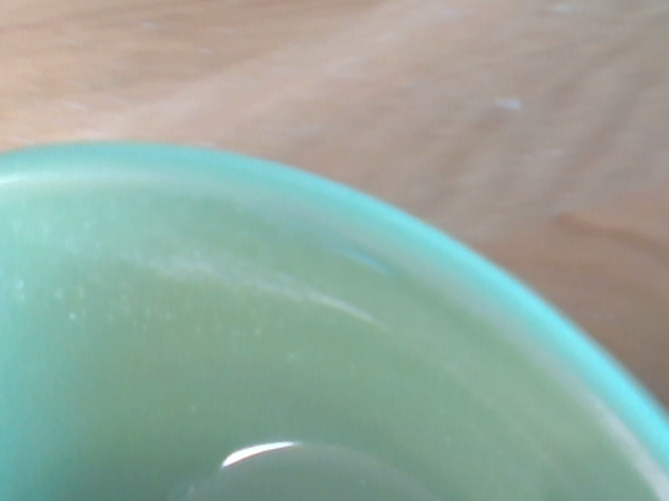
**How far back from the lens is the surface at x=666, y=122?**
roughly 151mm

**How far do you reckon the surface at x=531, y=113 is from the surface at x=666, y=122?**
roughly 22mm

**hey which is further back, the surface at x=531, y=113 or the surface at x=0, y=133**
the surface at x=0, y=133

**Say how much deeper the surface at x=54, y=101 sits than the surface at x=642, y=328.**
roughly 40mm

